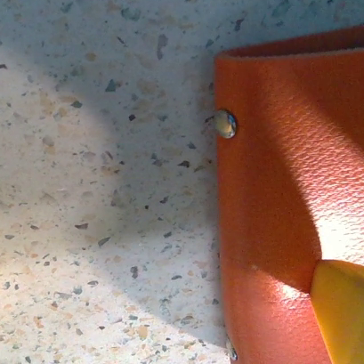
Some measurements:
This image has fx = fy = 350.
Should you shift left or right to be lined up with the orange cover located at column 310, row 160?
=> right
